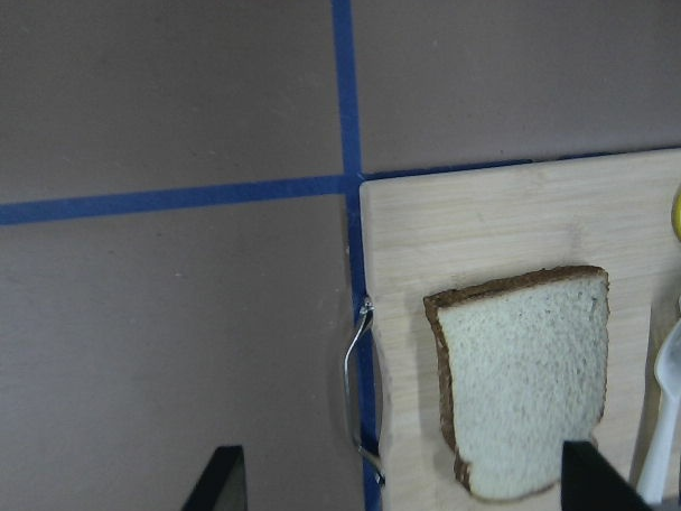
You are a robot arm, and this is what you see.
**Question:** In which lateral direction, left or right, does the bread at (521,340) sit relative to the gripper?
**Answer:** right

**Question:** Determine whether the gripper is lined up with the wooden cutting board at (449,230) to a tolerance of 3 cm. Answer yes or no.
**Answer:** No.

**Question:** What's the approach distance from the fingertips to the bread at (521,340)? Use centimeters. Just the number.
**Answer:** 13.7

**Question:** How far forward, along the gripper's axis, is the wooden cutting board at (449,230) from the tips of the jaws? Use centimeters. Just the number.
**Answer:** 13.1

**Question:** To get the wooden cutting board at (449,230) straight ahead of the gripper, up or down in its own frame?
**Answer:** up

